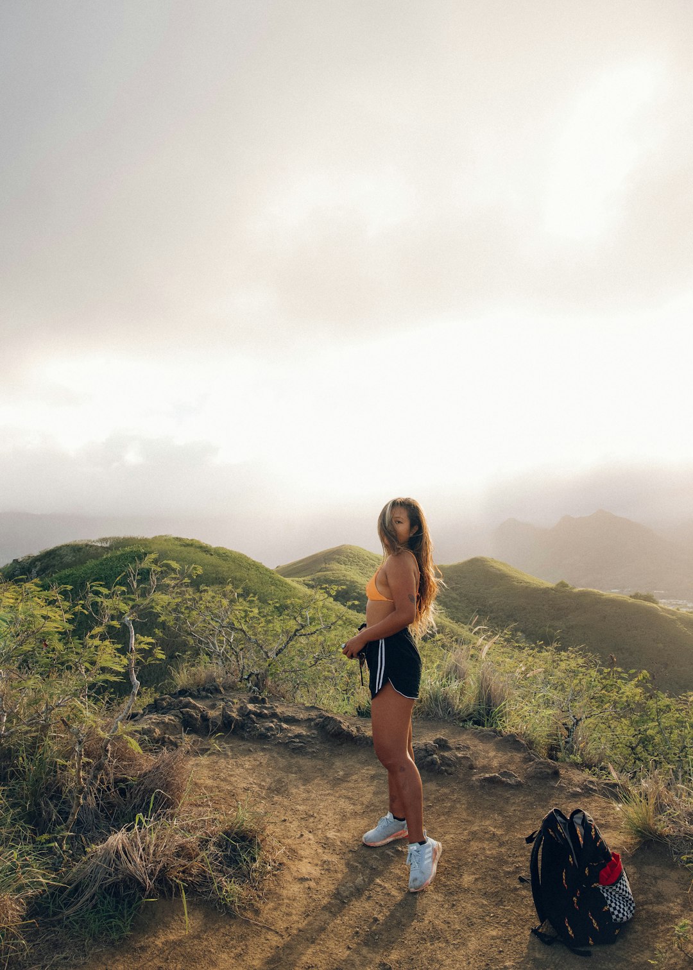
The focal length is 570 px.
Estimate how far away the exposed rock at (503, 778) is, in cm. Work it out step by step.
Opposite edges: (478, 777), (522, 782)
Actual size ≈ 39.0 cm
Size in pixels = √((522 - 478)² + (782 - 777)²) = 44 px
Distance = focal length × actual size / size in pixels = 570 × 39.0 / 44 = 505.2 cm
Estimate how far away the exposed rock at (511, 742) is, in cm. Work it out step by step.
Opposite edges: (500, 737), (528, 750)
Actual size ≈ 31.7 cm
Size in pixels = √((528 - 500)² + (750 - 737)²) = 31 px
Distance = focal length × actual size / size in pixels = 570 × 31.7 / 31 = 582.9 cm
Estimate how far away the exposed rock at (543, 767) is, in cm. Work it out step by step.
Opposite edges: (526, 771), (559, 771)
Actual size ≈ 30.3 cm
Size in pixels = 559 - 526 = 33 px
Distance = focal length × actual size / size in pixels = 570 × 30.3 / 33 = 523.4 cm
